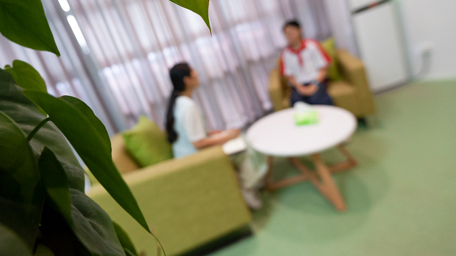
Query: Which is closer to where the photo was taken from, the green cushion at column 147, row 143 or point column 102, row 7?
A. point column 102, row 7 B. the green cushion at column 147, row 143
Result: B
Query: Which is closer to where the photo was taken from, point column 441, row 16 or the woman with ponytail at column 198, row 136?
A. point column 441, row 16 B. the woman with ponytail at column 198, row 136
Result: B
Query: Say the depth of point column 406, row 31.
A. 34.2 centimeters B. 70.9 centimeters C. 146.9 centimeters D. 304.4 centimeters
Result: D
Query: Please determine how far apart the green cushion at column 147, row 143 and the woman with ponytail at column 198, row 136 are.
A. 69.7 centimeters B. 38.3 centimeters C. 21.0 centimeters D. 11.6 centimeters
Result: B
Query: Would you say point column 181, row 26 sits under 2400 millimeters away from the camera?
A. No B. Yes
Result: A
